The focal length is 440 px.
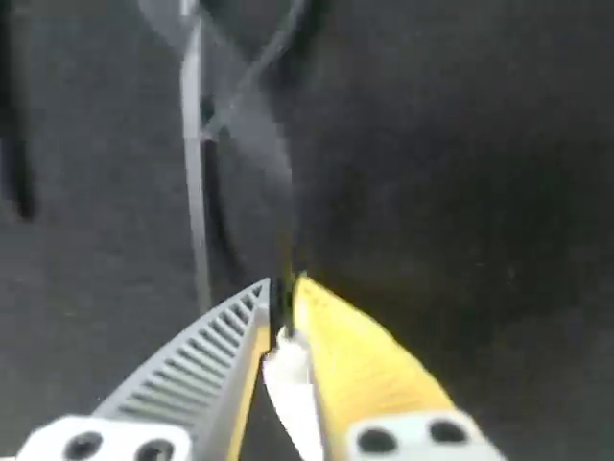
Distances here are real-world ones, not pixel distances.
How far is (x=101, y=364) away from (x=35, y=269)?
49mm

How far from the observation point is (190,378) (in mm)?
89

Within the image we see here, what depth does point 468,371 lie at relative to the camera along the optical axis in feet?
0.545

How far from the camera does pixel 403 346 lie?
0.161 meters

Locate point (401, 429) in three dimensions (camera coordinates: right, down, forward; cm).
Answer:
(1.7, 3.4, 7.2)

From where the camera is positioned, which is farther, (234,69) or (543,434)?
(543,434)

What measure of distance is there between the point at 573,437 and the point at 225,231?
16.9cm

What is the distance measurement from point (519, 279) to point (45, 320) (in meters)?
0.171

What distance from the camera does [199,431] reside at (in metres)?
0.076

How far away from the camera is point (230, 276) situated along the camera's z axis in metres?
0.150

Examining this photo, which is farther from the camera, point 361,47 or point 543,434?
point 543,434

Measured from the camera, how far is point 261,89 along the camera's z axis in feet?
0.384

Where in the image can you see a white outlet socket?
[290, 385]

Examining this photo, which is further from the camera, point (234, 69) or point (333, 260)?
point (333, 260)

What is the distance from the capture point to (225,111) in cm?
11.9

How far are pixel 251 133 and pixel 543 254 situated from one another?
0.098 m

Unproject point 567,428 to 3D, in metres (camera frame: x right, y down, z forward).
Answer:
(0.112, 0.084, 0.180)

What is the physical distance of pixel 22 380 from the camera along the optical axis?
0.186 m
